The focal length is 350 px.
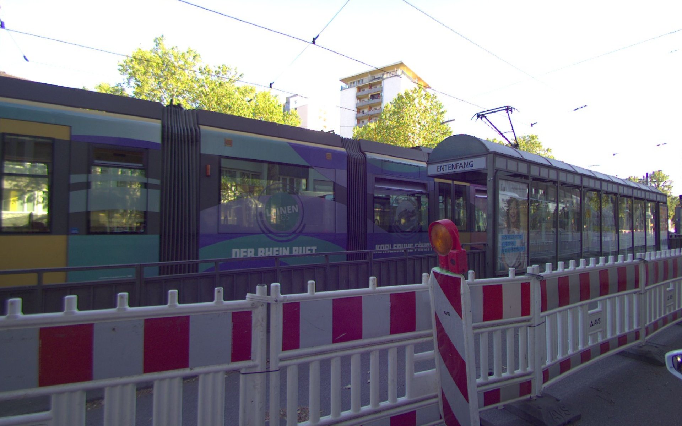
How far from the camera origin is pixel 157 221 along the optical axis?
541 centimetres

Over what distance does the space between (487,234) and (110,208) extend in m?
6.33

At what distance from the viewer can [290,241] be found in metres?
6.60

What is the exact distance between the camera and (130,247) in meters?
5.21

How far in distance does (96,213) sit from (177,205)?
1.05 meters

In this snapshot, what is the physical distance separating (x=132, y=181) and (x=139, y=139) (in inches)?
24.5

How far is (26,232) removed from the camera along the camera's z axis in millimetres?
4550

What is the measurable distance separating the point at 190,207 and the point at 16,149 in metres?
2.20

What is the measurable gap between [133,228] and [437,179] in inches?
273

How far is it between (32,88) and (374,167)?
230 inches

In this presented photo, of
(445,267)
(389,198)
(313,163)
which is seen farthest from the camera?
(389,198)

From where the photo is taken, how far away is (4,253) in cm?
445

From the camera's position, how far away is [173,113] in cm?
572

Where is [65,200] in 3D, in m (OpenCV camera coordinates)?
(-3.78, -0.21, 4.76)

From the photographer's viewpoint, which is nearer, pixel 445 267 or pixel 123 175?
pixel 123 175

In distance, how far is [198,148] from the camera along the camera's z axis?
5.68 meters

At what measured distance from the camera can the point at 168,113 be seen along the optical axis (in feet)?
18.6

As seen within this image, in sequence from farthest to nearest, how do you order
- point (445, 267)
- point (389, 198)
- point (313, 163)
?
point (389, 198) → point (313, 163) → point (445, 267)

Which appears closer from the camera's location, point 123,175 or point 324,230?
point 123,175

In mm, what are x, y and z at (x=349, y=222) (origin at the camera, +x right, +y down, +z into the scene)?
(129, 138, 7448)

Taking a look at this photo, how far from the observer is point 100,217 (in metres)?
4.79

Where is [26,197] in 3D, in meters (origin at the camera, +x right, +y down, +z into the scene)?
(-4.15, -0.23, 4.57)
